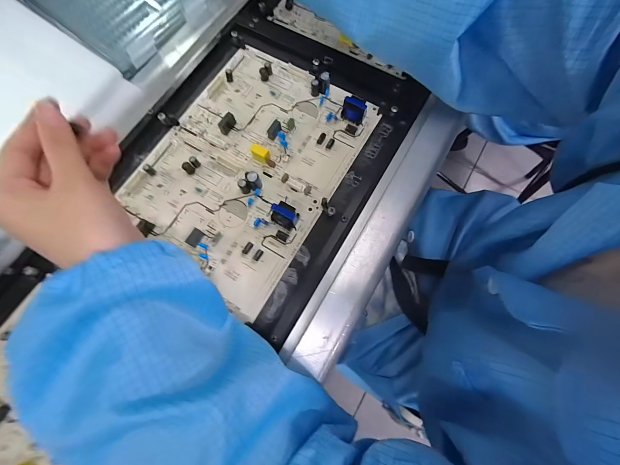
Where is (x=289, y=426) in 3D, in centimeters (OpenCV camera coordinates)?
(-1.4, 13.6, 19.2)

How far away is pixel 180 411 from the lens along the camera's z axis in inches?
5.79

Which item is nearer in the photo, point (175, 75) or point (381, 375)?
point (175, 75)

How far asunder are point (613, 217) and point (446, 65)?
0.538 feet

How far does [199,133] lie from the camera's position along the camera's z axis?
12.35 inches

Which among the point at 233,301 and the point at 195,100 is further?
the point at 195,100

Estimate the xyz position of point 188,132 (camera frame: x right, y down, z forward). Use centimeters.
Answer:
(-14.0, -11.5, 31.4)

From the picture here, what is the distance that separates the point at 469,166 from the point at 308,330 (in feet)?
3.702

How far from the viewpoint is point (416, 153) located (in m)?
0.299

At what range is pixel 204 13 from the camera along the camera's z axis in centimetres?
33.9

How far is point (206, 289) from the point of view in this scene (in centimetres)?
18.4

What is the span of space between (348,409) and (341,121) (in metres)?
0.795

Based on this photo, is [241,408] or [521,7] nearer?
[241,408]

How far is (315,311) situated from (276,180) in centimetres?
14.3

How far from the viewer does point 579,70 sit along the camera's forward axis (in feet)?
0.613

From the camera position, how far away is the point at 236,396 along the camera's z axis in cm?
16.2

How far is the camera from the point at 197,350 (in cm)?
17.6

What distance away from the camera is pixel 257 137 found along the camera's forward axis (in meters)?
0.311

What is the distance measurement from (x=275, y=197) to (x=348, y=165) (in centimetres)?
8.8

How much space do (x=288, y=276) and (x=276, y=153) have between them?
138mm

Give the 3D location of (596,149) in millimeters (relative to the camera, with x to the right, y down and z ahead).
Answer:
(208, -60, 198)

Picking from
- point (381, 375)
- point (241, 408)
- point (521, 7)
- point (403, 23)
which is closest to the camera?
point (241, 408)

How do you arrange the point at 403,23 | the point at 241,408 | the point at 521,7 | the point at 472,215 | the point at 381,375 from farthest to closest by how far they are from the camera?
the point at 472,215 → the point at 381,375 → the point at 403,23 → the point at 521,7 → the point at 241,408
